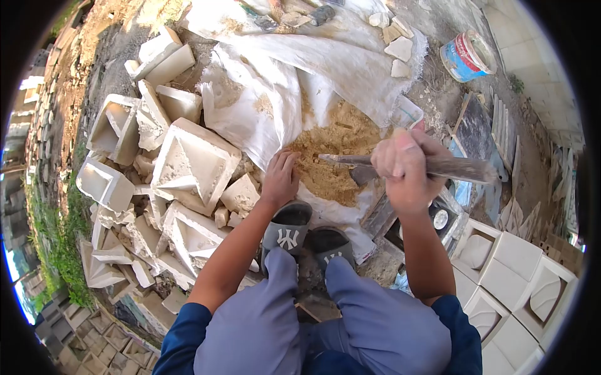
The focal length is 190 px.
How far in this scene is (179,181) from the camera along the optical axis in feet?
1.424

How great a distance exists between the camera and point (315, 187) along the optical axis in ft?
1.730

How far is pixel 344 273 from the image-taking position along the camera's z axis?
1.336 ft

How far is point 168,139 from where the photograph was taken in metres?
0.365

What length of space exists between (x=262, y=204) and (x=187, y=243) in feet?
0.812

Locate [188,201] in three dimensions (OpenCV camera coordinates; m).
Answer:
(-0.298, 0.020, 0.473)

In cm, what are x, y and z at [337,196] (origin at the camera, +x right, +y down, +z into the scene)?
(11.7, 0.7, 54.4)

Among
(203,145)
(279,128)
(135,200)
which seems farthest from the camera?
(135,200)

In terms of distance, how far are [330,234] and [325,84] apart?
0.426 meters

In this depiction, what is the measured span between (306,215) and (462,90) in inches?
32.21

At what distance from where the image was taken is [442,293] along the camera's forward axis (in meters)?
0.232

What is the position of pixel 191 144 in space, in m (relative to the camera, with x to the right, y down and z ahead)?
(-0.248, -0.118, 0.398)

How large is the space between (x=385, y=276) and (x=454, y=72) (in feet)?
2.764

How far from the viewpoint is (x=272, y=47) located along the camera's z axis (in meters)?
0.425

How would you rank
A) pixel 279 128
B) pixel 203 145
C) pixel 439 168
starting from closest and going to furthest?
pixel 439 168, pixel 203 145, pixel 279 128

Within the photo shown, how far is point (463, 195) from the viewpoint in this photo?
54.2 cm

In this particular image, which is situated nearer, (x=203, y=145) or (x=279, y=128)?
(x=203, y=145)

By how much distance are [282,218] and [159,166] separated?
35.1 cm

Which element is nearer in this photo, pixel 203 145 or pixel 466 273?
pixel 203 145

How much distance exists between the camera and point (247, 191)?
0.508 m

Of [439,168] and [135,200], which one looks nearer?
[439,168]

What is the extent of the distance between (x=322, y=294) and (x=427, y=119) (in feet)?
2.286

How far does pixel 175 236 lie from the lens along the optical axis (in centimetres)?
46.1
